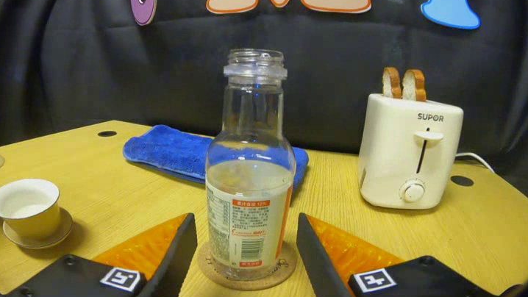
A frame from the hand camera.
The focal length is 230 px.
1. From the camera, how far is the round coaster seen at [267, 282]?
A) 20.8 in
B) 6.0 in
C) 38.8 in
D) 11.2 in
B)
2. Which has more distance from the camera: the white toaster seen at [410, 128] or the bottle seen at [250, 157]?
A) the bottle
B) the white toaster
B)
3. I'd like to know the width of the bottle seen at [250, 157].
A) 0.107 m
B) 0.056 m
B)
